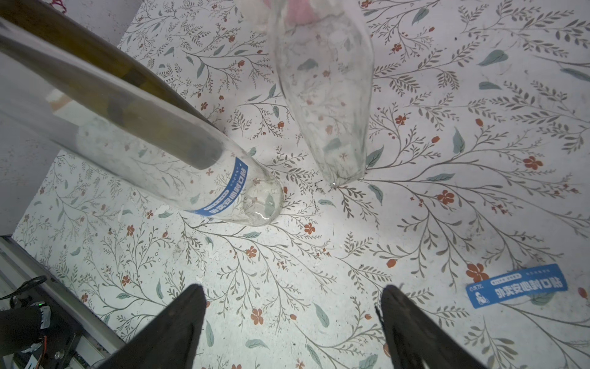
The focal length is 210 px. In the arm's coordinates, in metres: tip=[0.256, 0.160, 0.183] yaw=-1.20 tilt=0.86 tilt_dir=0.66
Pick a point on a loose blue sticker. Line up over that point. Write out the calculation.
Loose blue sticker: pixel (517, 286)
Going straight down, the gripper lands at: (338, 275)
Error right in the image: about 0.172 m
Error up in the image: about -0.005 m
Image right, in the arm's axes = (cos(yaw), sin(yaw)) = (cos(-1.20), sin(-1.20)) = (0.362, -0.932)
Image up, in the arm's axes = (-sin(yaw), cos(yaw)) = (0.932, 0.362)
Move = error right * image right + error up * image up = 0.172 * (0.362, -0.932) + (-0.005) * (0.932, 0.362) = (0.058, -0.162) m
Goal = tip + move = (0.256, 0.160) + (0.058, -0.162) = (0.314, -0.002) m
Length of the move = sqrt(0.058^2 + (-0.162)^2) = 0.172 m
Lined up to begin with (within 0.02 m)? 0.172 >= 0.02, so no
